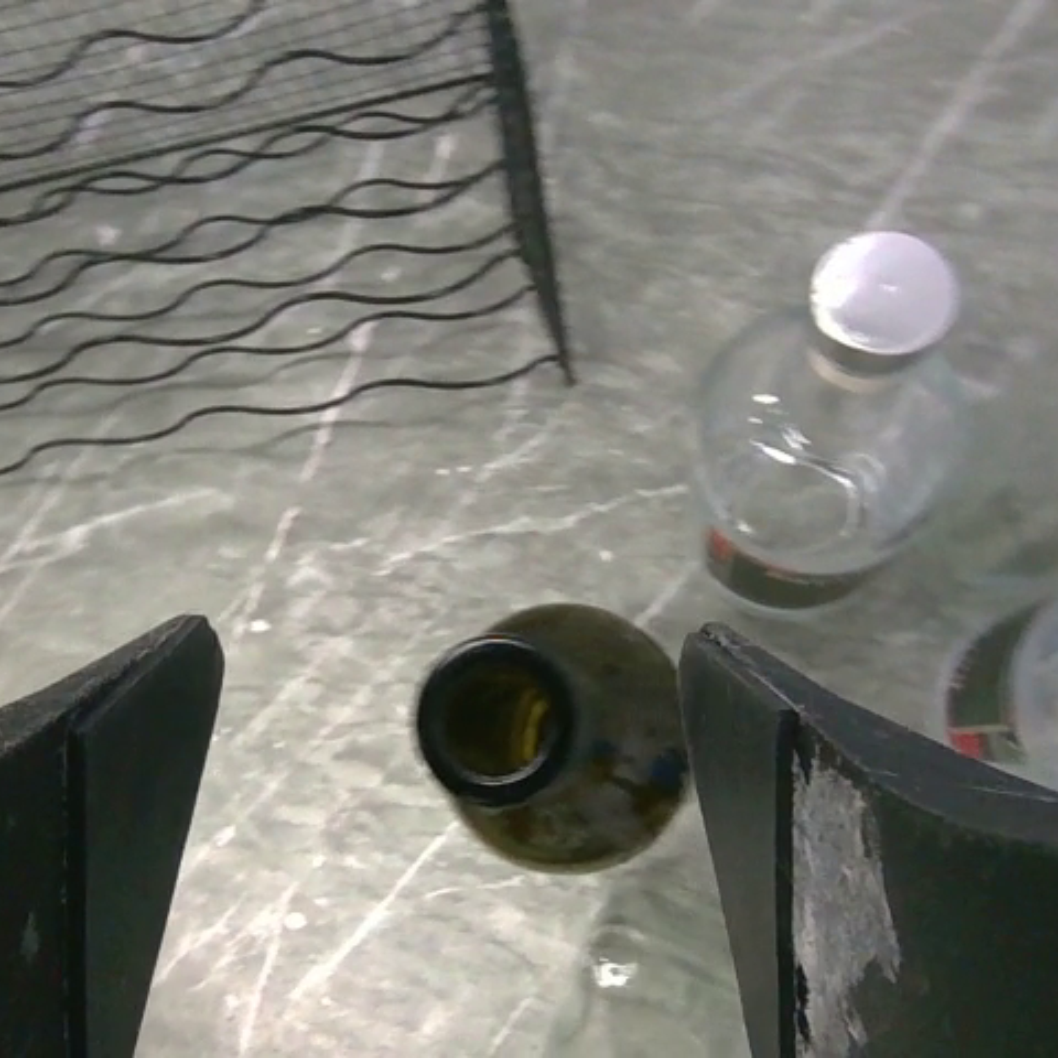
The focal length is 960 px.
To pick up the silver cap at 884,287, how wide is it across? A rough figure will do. 0.03 meters
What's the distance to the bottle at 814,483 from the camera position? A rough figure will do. 0.31 meters
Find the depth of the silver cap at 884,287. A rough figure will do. 0.23 meters
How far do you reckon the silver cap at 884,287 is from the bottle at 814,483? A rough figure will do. 0.09 meters
